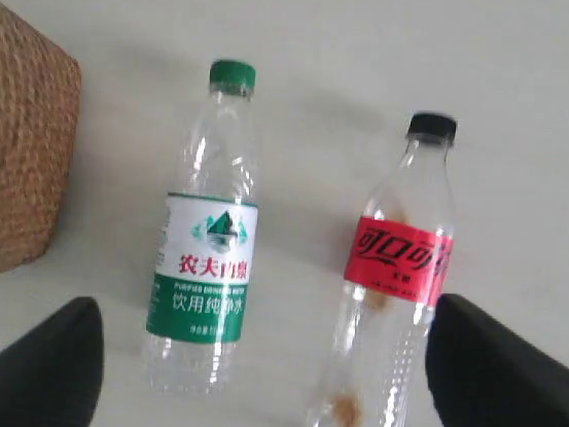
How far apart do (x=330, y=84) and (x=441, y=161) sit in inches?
3.86

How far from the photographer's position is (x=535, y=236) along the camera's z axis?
0.371 m

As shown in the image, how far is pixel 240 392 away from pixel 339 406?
0.070 meters

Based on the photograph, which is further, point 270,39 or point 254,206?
point 270,39

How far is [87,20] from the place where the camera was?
380mm

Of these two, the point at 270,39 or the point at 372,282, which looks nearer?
the point at 372,282

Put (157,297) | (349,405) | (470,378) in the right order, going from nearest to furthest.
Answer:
(470,378)
(157,297)
(349,405)

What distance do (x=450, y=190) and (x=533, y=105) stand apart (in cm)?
8.8

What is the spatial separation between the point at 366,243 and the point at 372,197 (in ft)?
0.165

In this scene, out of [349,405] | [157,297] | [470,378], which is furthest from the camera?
[349,405]

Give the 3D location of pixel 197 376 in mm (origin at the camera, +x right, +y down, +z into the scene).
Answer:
(-55, 103, 324)

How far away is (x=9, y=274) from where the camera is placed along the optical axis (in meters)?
0.368

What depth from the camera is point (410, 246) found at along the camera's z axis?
12.33 inches

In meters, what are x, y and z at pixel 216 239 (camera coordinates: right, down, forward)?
(-0.041, 0.016, 0.308)

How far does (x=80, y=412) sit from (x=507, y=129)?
354 millimetres

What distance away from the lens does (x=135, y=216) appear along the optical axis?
1.219 ft

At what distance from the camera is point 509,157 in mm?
374

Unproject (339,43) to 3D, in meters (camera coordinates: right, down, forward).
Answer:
(0.041, -0.128, 0.380)

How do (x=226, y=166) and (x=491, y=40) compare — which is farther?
(x=491, y=40)

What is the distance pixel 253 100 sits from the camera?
37.7cm

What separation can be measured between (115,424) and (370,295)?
0.202 meters

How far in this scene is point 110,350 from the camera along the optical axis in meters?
0.366

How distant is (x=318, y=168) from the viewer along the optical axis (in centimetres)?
37.4
